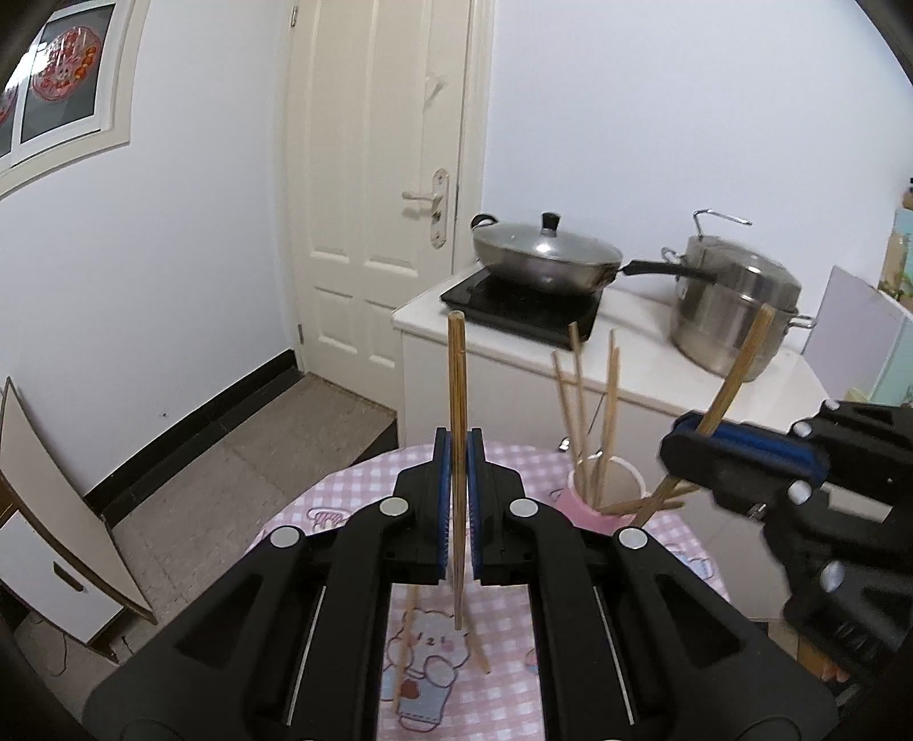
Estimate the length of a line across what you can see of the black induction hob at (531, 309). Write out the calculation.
True size ~ 28.4 cm
Edge pixels: (443, 293), (594, 321)
Apparent size = sqrt((594 - 443)**2 + (321 - 293)**2) = 154 px
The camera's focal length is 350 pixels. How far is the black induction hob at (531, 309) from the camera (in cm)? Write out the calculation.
Distance from the camera = focal length * true size / apparent size = 350 * 28.4 / 154 = 64.5 cm
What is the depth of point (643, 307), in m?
0.82
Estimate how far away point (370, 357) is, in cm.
148.7
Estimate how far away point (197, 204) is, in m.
1.01
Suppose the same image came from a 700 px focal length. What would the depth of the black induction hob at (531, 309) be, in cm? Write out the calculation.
Distance from the camera = focal length * true size / apparent size = 700 * 28.4 / 154 = 129.1 cm
